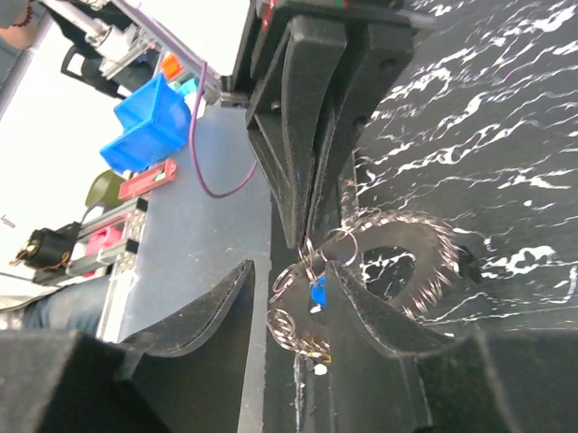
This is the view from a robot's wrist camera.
Prompt: The surface at column 503, row 321 or the surface at column 260, row 47: which one is nearer the camera?
Response: the surface at column 260, row 47

Prompt: Compare the surface at column 153, row 341 with the surface at column 128, row 41: which one is closer to the camera?
Response: the surface at column 153, row 341

Prompt: What distance is the surface at column 410, row 120 from the camera at in centimetres? No need to be exact. Write numbers in words.
Response: fifty-two centimetres

Prompt: Give me the depth of the surface at column 0, row 203. In centimetres, please. No need to be exact. Write numbers in words.
Response: two hundred twelve centimetres

